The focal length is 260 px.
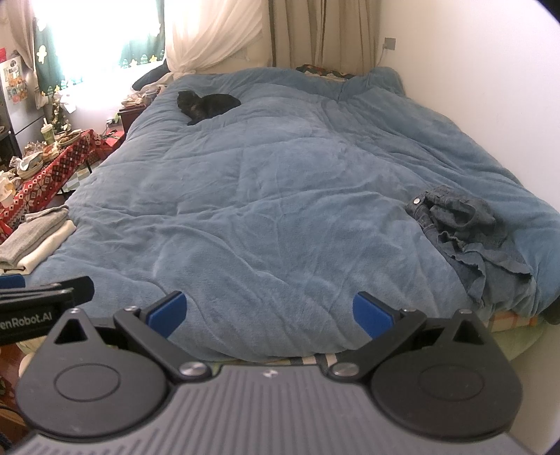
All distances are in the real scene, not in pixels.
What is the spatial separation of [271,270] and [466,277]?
358 millimetres

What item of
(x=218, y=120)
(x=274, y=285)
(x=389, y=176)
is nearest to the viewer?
(x=274, y=285)

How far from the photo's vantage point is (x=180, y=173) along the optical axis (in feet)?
2.454

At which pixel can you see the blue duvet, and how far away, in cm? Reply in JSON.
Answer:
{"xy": [280, 196], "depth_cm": 57.1}

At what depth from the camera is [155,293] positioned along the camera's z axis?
42.2cm

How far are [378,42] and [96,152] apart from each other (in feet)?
7.376

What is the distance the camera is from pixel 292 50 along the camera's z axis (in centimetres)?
152.7

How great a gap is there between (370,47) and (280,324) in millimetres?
1985

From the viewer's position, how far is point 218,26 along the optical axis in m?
1.420

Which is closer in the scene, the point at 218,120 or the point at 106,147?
the point at 218,120

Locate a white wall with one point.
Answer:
[490,88]

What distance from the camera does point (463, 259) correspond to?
36.1 centimetres

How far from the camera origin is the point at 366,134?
1022 millimetres

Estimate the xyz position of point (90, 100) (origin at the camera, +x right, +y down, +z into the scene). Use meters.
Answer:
(-1.725, -1.349, 1.922)

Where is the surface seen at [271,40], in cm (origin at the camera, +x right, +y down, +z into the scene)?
(7.6, -141.3, 148.9)

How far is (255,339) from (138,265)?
0.292 meters

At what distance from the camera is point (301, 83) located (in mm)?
1411

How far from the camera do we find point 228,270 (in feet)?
1.481

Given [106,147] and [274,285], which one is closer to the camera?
[274,285]
